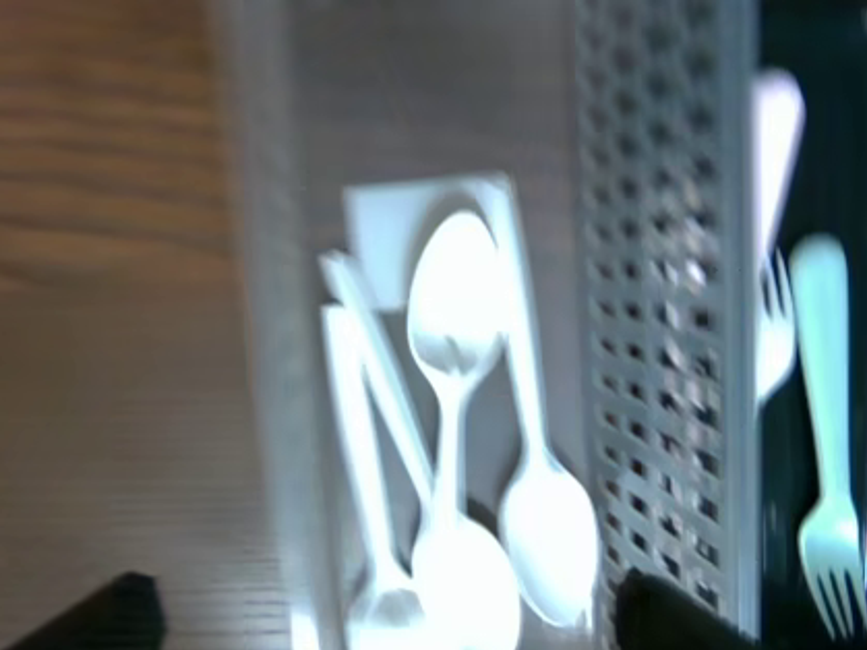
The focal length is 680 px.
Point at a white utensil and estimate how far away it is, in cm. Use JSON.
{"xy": [828, 528], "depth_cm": 26.7}
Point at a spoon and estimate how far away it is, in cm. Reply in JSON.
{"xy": [466, 582], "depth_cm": 26.9}
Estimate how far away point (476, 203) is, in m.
0.25
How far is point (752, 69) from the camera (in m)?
0.16
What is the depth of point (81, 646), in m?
0.07
